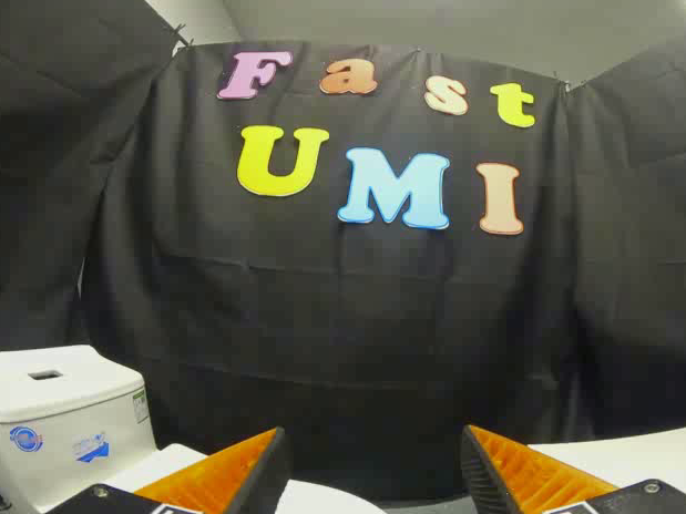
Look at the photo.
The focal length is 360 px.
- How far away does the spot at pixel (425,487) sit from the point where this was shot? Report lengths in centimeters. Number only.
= 104.0
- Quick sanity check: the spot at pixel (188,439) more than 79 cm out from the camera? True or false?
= true
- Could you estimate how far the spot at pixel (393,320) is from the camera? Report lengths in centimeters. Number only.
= 107.7
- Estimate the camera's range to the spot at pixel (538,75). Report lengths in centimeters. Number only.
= 121.3
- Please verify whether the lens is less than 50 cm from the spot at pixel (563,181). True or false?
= false
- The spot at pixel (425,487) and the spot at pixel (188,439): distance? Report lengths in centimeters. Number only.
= 86.5
